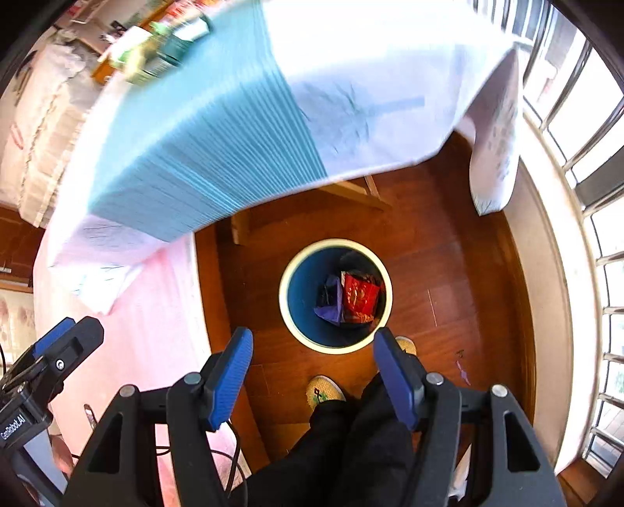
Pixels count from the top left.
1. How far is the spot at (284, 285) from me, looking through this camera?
~20.4 in
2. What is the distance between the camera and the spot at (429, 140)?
~7.1 in
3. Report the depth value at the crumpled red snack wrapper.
~25.1 in
